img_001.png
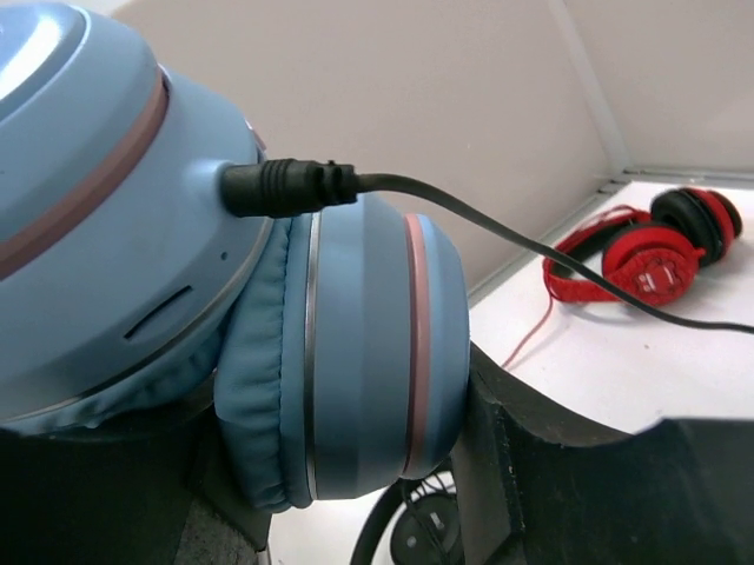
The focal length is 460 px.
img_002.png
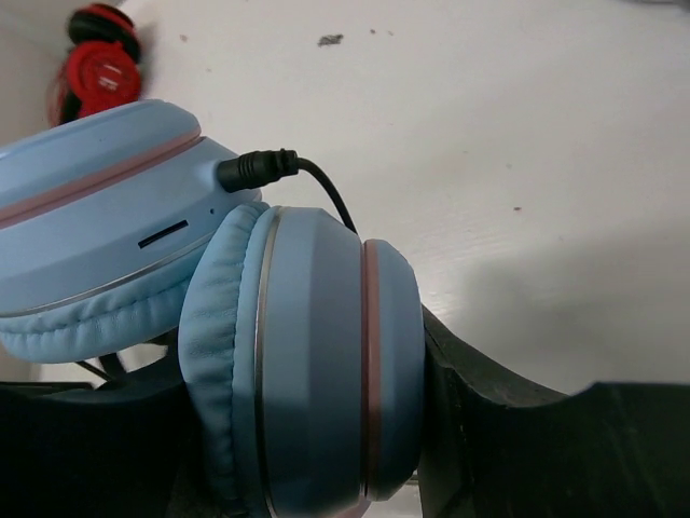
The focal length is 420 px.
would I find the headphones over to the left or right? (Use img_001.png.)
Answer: Right
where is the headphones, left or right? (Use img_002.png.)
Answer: Left
